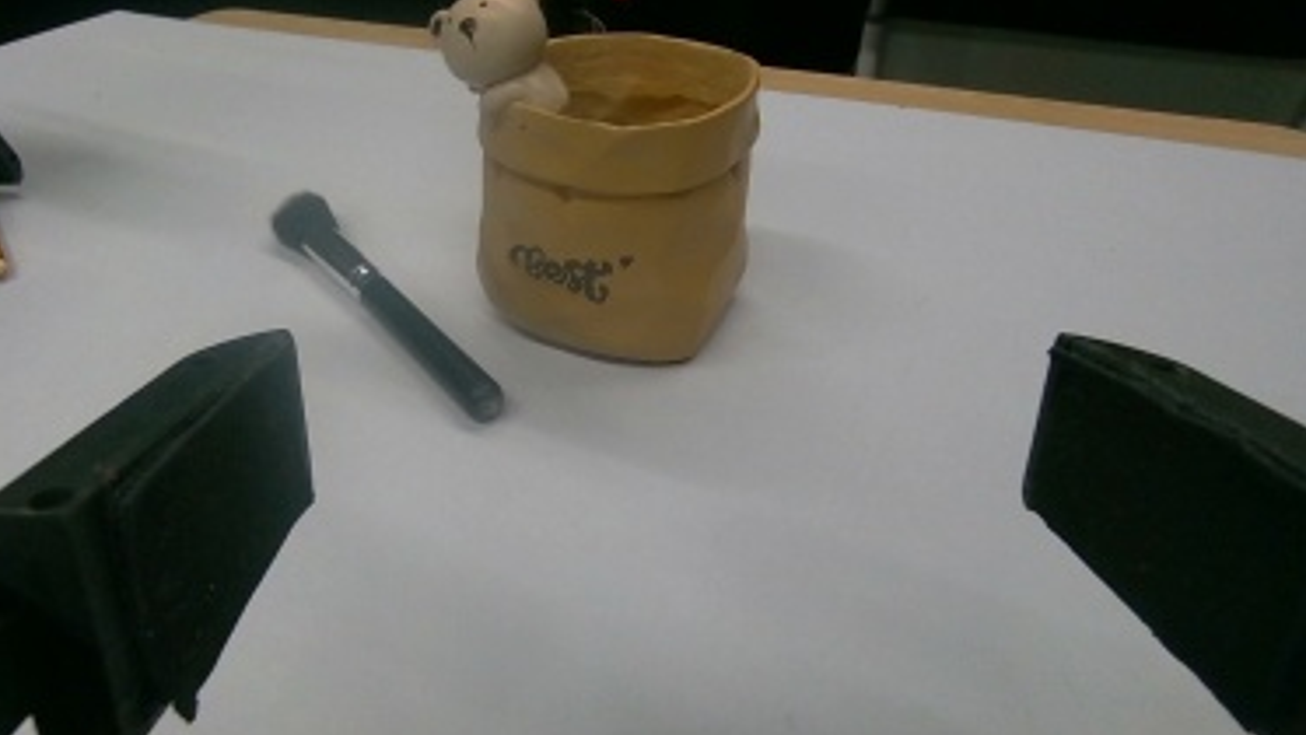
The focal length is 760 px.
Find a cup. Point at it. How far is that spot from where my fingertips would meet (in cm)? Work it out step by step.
Where the fingertips would meet: at (657, 372), depth ≈ 11.2 cm
Cup: at (617, 222), depth ≈ 19.8 cm
Ahead = object depth − fingertip depth = 19.8 − 11.2 = 8.6 cm
Right of the fingertips ≈ -0.3 cm
Down from the fingertips ≈ -3.4 cm
Total distance = √(ahead² + right² + down²) = √(8.6² + (-0.3)² + (-3.4)²) = 9.3 cm
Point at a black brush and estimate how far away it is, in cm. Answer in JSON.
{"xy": [390, 316], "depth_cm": 24.1}
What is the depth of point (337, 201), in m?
0.327
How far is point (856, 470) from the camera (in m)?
0.195
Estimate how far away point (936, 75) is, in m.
1.541
